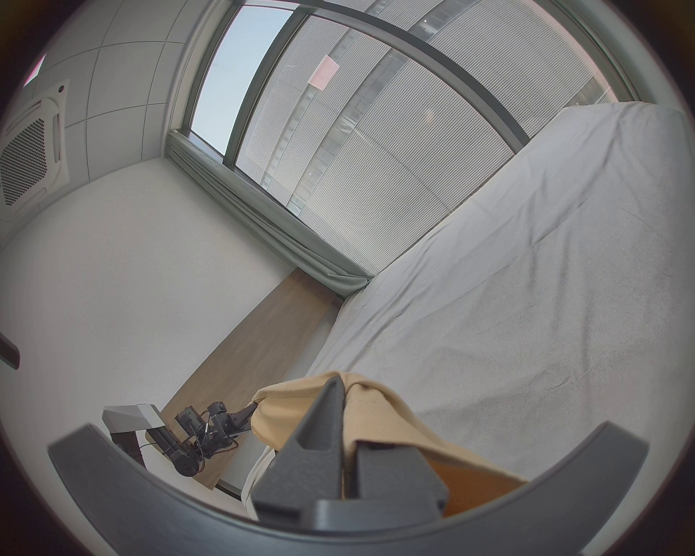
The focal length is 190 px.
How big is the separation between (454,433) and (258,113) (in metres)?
1.951

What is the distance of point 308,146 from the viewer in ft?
3.732

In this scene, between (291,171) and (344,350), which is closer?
(344,350)

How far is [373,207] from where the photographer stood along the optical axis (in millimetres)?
1226

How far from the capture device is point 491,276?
390 millimetres

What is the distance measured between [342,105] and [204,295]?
1.474 m

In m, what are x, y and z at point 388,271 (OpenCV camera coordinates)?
(0.263, -0.042, 1.177)

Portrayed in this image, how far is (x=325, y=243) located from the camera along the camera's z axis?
4.316ft

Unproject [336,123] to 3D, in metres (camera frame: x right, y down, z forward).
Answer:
(-0.065, -1.000, 1.002)

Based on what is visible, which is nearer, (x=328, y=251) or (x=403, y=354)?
(x=403, y=354)

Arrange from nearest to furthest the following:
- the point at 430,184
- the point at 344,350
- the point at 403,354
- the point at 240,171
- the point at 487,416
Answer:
the point at 487,416 → the point at 403,354 → the point at 344,350 → the point at 430,184 → the point at 240,171

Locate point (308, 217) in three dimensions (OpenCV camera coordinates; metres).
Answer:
(-0.304, -0.473, 1.423)

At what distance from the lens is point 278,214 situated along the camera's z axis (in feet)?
4.206

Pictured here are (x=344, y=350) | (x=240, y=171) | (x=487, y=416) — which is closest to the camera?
(x=487, y=416)

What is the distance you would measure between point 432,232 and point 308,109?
115.4 cm

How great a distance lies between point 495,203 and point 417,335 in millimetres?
582

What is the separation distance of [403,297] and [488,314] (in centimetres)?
41.0

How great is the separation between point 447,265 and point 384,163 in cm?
81.3

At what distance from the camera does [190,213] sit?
1.206m

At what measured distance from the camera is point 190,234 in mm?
1126

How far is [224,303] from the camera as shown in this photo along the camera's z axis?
1038 millimetres

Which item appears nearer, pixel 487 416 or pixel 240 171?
pixel 487 416

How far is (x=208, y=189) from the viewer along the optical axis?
1.303m
